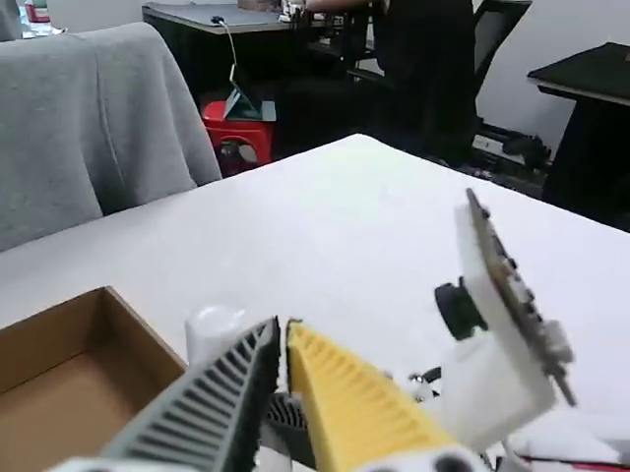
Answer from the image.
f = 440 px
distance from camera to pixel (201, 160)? approximately 59.1 cm
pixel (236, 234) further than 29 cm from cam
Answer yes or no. yes
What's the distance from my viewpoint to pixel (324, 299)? approximately 41.1 cm
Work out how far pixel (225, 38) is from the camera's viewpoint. approximately 185.2 cm
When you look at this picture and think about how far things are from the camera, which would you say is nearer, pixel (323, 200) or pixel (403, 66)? pixel (323, 200)
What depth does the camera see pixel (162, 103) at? approximately 51.3 cm
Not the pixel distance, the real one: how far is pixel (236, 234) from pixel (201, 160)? approximately 15.3 cm
